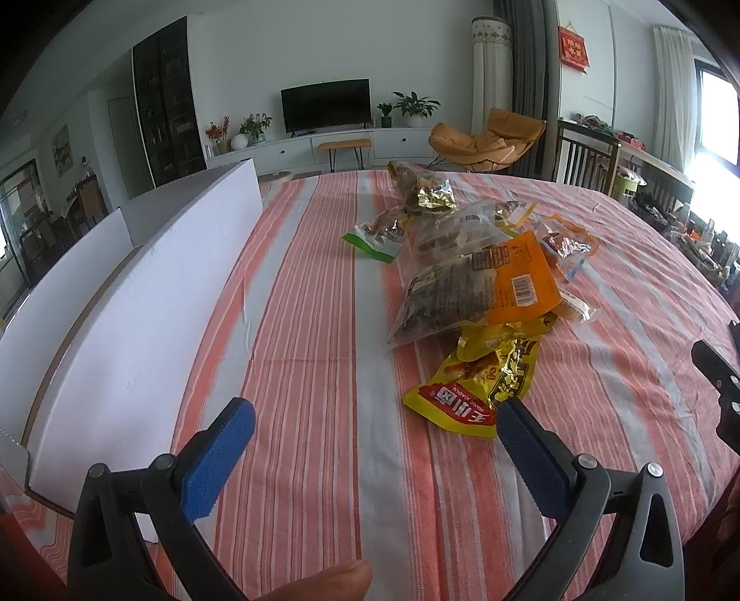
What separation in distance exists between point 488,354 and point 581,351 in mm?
92

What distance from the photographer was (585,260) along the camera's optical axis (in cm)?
29.1

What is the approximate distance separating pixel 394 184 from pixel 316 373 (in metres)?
0.312

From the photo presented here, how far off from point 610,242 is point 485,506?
17.59 inches

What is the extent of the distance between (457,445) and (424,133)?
2.835 meters

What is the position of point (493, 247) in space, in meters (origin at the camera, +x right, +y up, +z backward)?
(0.098, 0.058, -0.214)

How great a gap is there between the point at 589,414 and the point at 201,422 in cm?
27.4

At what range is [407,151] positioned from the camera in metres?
2.376

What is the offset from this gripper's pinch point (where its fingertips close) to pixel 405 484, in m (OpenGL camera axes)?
(0.017, -0.056, -0.005)

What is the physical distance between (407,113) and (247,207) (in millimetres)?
2635

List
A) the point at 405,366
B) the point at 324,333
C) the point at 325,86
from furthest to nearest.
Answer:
the point at 325,86, the point at 324,333, the point at 405,366

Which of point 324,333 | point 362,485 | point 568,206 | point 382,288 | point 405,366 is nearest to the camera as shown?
point 362,485

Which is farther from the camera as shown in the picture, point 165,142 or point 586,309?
point 165,142

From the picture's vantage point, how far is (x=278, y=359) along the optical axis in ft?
0.674

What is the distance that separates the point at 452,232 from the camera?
10.28 inches

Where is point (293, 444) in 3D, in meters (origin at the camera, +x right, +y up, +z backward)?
(-0.049, -0.077, -0.156)

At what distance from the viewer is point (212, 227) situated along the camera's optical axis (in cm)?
25.4

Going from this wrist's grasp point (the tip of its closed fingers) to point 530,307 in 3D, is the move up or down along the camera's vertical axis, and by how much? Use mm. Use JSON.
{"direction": "up", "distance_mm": 41}

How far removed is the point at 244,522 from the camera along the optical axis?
11.6 cm

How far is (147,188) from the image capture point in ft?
8.015

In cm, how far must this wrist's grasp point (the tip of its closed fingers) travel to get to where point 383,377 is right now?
6.1

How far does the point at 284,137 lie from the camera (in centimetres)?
236.4

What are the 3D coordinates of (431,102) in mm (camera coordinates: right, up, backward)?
(558, 2095, -2154)

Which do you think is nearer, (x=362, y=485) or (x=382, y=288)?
(x=362, y=485)

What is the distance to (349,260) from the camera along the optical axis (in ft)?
0.992

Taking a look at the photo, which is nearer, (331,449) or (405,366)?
(331,449)

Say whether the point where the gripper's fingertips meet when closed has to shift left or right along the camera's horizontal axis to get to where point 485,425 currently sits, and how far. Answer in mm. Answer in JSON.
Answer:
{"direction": "right", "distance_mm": 64}
